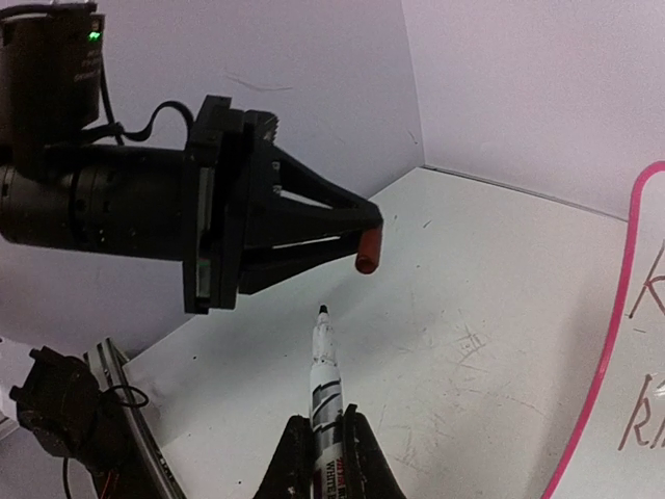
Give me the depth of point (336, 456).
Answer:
7 centimetres
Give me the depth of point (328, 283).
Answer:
52 centimetres
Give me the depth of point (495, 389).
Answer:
32 centimetres
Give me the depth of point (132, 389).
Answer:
40 centimetres
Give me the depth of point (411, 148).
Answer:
78 centimetres
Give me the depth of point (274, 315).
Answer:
49 centimetres
